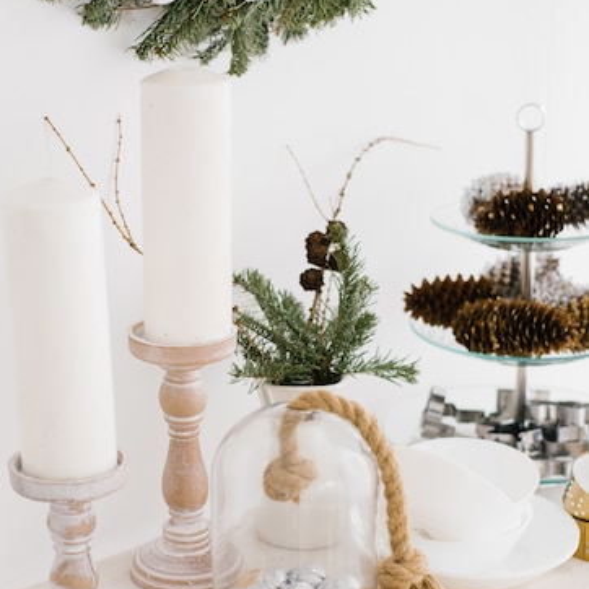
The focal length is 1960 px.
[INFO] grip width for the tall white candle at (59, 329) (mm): 60
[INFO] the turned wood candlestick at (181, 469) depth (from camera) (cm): 142
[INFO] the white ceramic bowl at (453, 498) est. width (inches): 4
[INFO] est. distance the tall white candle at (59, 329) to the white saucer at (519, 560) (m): 0.40
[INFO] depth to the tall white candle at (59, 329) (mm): 1248
